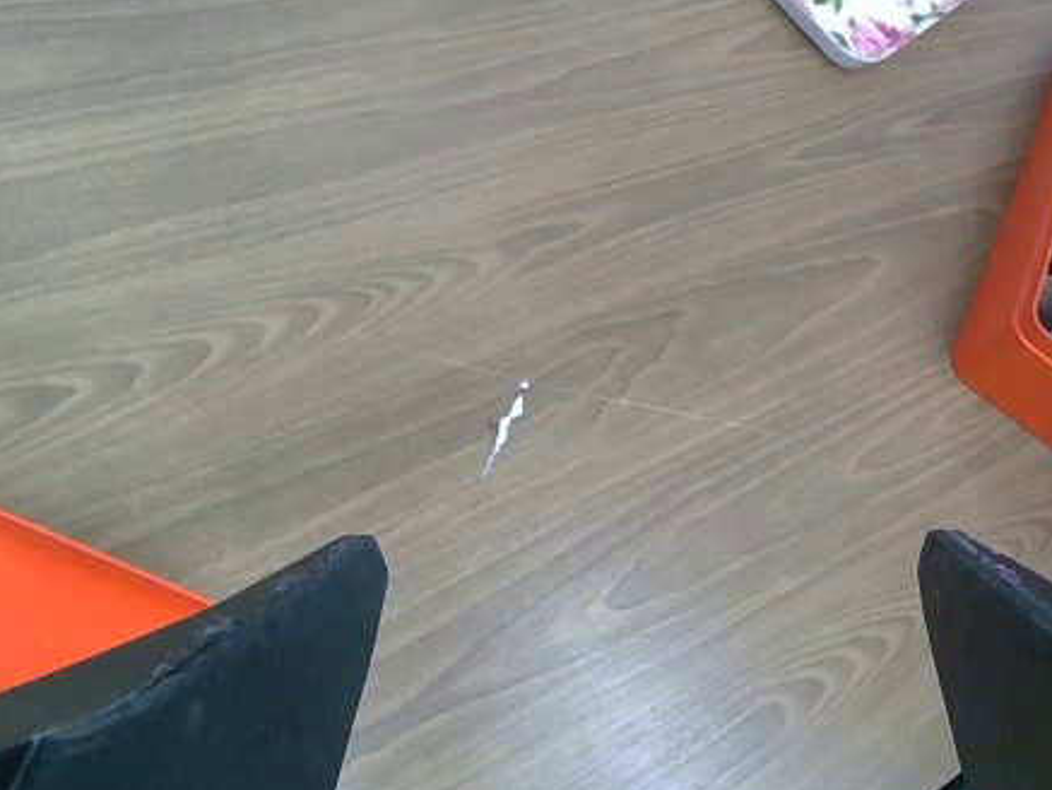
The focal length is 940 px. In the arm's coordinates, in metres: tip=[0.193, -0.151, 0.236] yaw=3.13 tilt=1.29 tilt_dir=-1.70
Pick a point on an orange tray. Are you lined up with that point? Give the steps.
Orange tray: at (1, 603)
Spot straight below the gripper: (423, 712)
Gap right in the picture: about -0.139 m
Gap up in the picture: about 0.027 m
Picture right, in the arm's axes = (cos(yaw), sin(yaw)) = (cos(3.13), sin(3.13)) = (-1.000, 0.012)
Picture up, in the arm's axes = (-sin(yaw), cos(yaw)) = (-0.012, -1.000)
Move = gap right * picture right + gap up * picture up = -0.139 * (-1.000, 0.012) + 0.027 * (-0.012, -1.000) = (0.139, -0.029) m
New position = tip + move = (0.193, -0.151) + (0.139, -0.029) = (0.332, -0.180) m
Length of the move = sqrt(0.139^2 + (-0.029)^2) = 0.142 m
Lined up (within 0.02 m)? 0.142 >= 0.02, so no
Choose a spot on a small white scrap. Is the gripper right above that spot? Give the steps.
Small white scrap: at (501, 429)
Spot straight below the gripper: (423, 712)
Gap right in the picture: about 0.023 m
Gap up in the picture: about 0.115 m
Picture right, in the arm's axes = (cos(yaw), sin(yaw)) = (cos(3.13), sin(3.13)) = (-1.000, 0.012)
Picture up, in the arm's axes = (-sin(yaw), cos(yaw)) = (-0.012, -1.000)
Move = gap right * picture right + gap up * picture up = 0.023 * (-1.000, 0.012) + 0.115 * (-0.012, -1.000) = (-0.024, -0.115) m
New position = tip + move = (0.193, -0.151) + (-0.024, -0.115) = (0.169, -0.266) m
Length of the move = sqrt((-0.024)^2 + (-0.115)^2) = 0.117 m
Lined up (within 0.02 m)? 0.117 >= 0.02, so no
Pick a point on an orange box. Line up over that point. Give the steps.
Orange box: at (1012, 357)
Spot straight below the gripper: (423, 712)
Gap right in the picture: about 0.276 m
Gap up in the picture: about 0.182 m
Picture right, in the arm's axes = (cos(yaw), sin(yaw)) = (cos(3.13), sin(3.13)) = (-1.000, 0.012)
Picture up, in the arm's axes = (-sin(yaw), cos(yaw)) = (-0.012, -1.000)
Move = gap right * picture right + gap up * picture up = 0.276 * (-1.000, 0.012) + 0.182 * (-0.012, -1.000) = (-0.278, -0.179) m
New position = tip + move = (0.193, -0.151) + (-0.278, -0.179) = (-0.085, -0.330) m
Length of the move = sqrt((-0.278)^2 + (-0.179)^2) = 0.331 m
Already lined up (within 0.02 m)? 0.331 >= 0.02, so no
